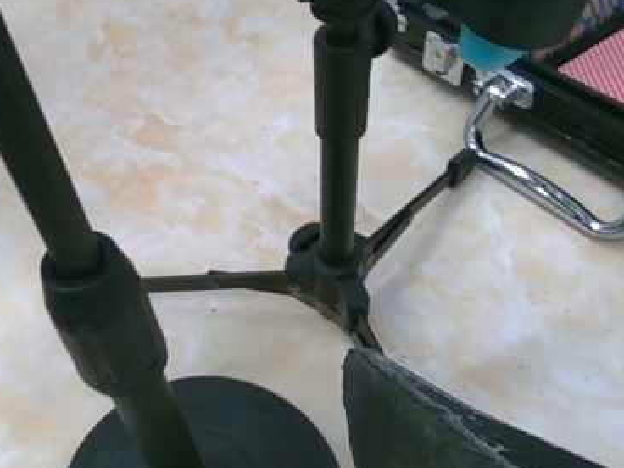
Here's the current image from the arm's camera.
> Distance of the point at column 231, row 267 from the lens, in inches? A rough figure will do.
15 in
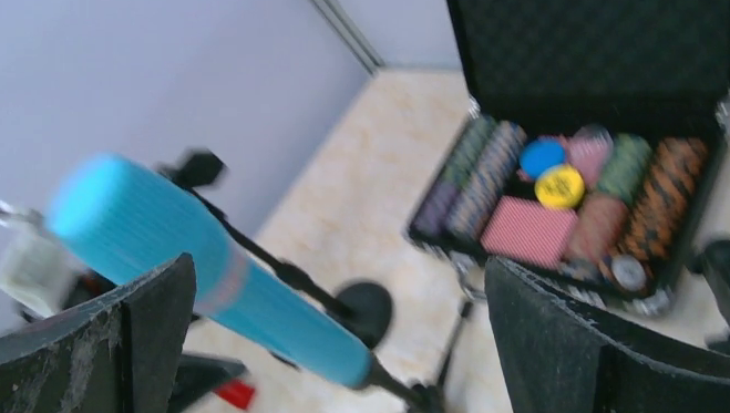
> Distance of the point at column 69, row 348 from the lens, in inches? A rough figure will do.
3 in
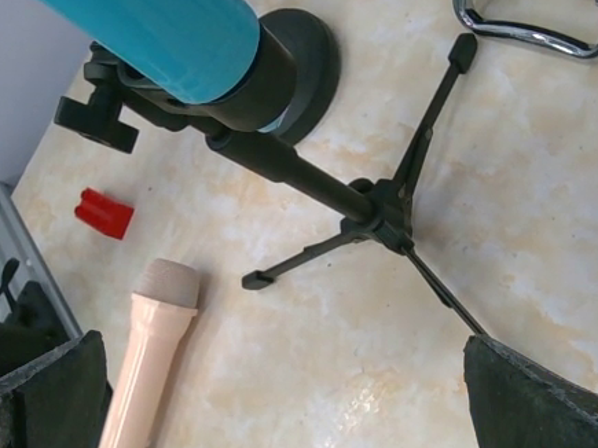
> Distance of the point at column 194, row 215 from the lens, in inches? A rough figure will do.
19 in
